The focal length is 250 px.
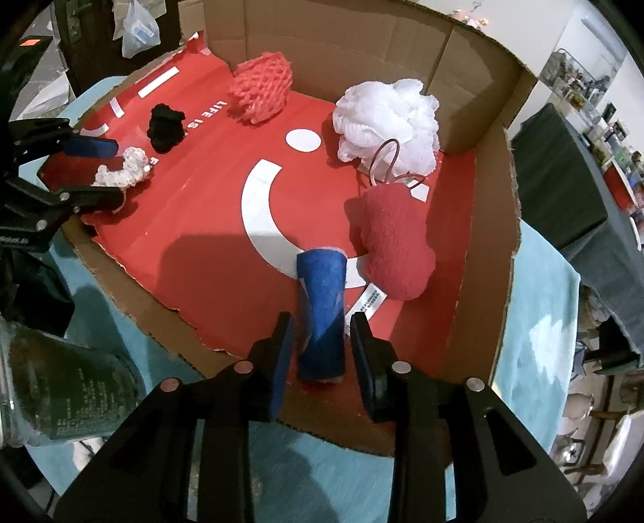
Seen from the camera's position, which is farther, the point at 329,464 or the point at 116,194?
the point at 116,194

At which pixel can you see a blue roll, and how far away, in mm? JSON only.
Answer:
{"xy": [322, 310], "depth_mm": 130}

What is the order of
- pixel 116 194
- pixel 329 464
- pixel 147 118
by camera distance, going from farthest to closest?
pixel 147 118 > pixel 116 194 > pixel 329 464

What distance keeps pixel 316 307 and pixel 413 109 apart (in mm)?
156

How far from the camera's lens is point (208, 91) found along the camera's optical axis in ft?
0.75

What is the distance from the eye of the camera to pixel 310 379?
120mm

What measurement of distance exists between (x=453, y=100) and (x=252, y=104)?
0.18 metres

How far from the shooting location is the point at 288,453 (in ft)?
0.37

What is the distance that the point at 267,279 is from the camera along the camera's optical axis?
0.493 ft

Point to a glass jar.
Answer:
[60, 386]

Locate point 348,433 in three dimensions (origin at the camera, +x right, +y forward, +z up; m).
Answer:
(0.013, 0.091, -0.079)

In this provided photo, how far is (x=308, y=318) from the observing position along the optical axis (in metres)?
0.13

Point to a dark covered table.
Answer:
(564, 181)

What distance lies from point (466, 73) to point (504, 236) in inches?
6.04

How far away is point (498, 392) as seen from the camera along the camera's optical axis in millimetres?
133

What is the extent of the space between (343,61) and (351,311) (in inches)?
9.00

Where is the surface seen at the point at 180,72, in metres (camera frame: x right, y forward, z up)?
(-0.167, 0.200, 0.221)

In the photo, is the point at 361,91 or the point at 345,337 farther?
the point at 361,91

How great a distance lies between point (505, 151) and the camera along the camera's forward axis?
128mm

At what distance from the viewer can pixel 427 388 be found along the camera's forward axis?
63 mm
